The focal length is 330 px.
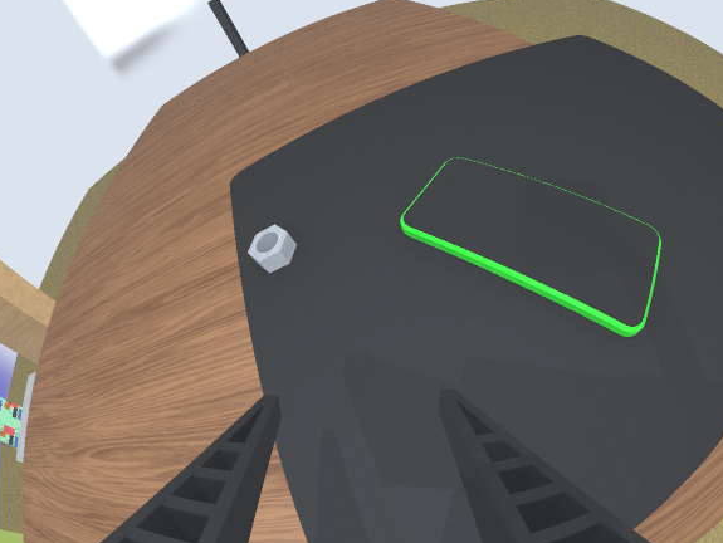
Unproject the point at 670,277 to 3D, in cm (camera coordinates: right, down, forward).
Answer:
(16.1, 0.2, 11.6)

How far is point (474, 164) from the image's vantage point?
0.618ft

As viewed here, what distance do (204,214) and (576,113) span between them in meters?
0.334

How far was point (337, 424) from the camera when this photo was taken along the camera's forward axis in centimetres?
13.7

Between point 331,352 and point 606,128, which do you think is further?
point 606,128

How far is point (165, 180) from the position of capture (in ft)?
1.202

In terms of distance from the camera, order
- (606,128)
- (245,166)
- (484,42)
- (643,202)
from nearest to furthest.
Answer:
(643,202)
(606,128)
(245,166)
(484,42)

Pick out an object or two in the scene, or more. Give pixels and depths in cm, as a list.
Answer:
- phone (541, 240): 14.5 cm
- nut (278, 253): 19.1 cm

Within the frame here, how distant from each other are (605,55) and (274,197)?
0.397m

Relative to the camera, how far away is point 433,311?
154mm

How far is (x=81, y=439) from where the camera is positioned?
0.176m

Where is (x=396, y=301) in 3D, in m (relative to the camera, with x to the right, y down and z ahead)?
(0.018, 0.015, 0.163)

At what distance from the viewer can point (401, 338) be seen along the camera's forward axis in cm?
15.1

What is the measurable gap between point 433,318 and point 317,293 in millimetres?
67

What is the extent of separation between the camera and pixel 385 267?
0.580 feet

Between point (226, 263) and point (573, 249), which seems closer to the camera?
point (573, 249)

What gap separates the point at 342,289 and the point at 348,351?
0.036 meters

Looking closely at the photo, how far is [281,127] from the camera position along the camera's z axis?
12.71 inches
